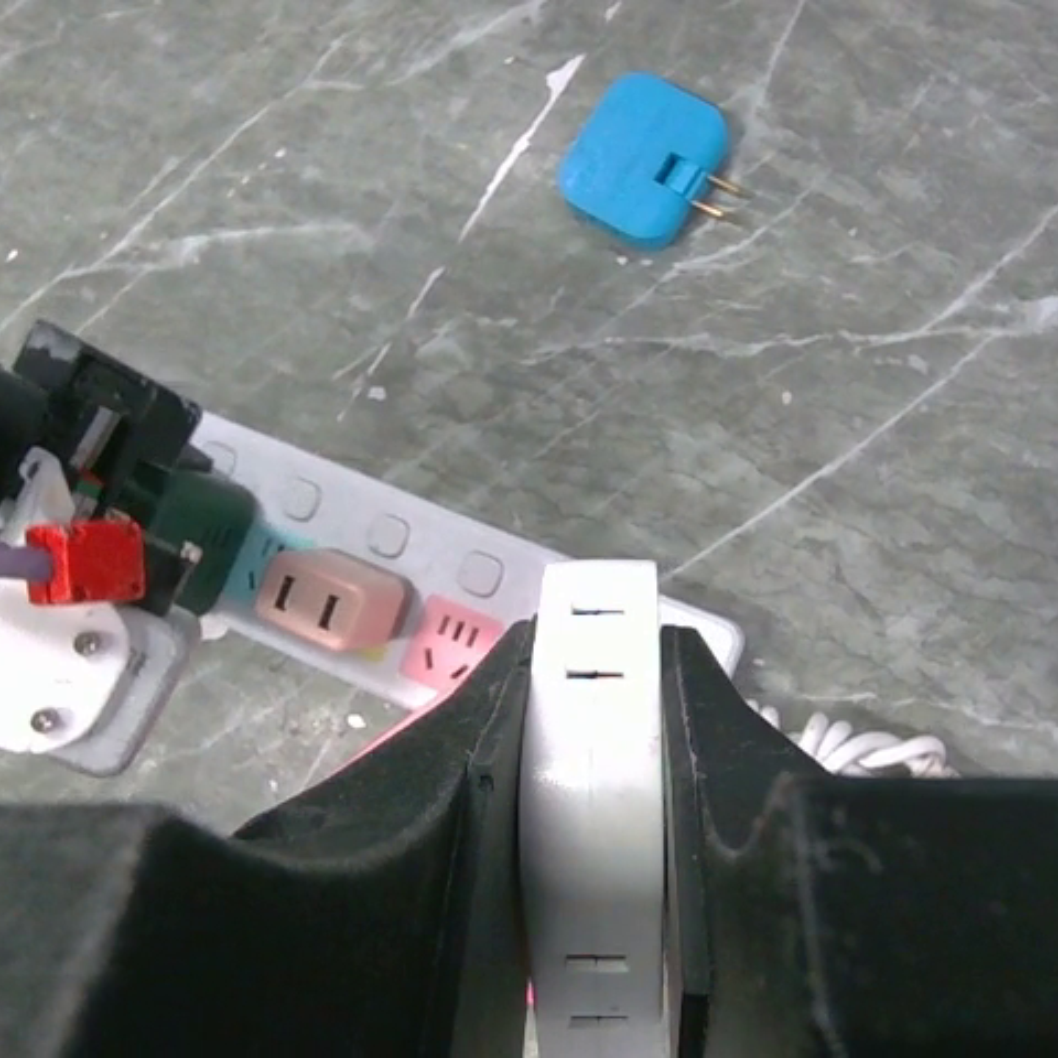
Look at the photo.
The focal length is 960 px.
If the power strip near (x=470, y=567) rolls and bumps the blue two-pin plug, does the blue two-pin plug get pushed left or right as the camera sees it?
Right.
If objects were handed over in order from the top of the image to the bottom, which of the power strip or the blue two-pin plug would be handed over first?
The blue two-pin plug.
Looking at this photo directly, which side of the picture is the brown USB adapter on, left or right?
Left.
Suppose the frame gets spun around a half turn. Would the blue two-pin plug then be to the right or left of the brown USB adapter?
Left.
